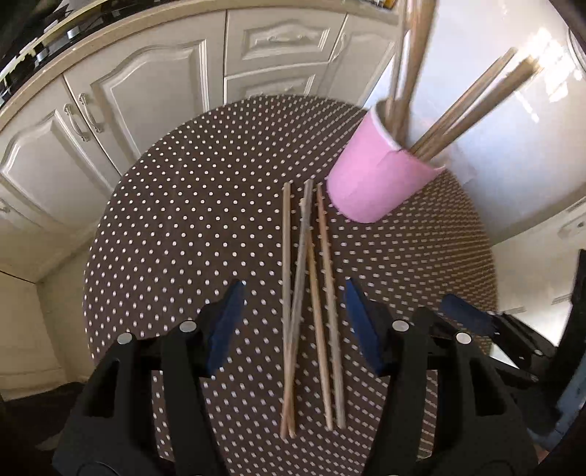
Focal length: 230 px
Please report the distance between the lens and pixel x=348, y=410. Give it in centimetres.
About 15.9 cm.
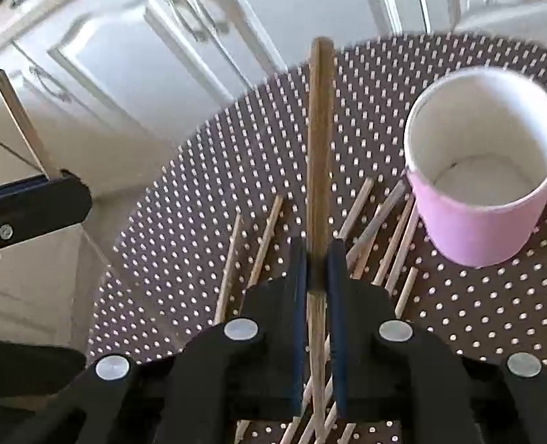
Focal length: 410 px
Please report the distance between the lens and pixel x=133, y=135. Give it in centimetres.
About 104.5 cm.
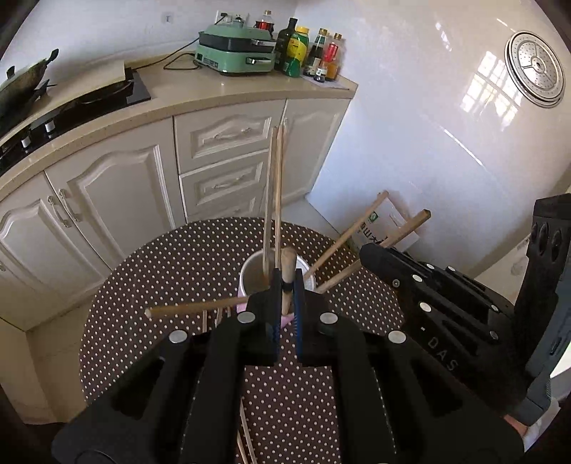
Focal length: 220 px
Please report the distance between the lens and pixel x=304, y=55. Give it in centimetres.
About 71.8 cm.
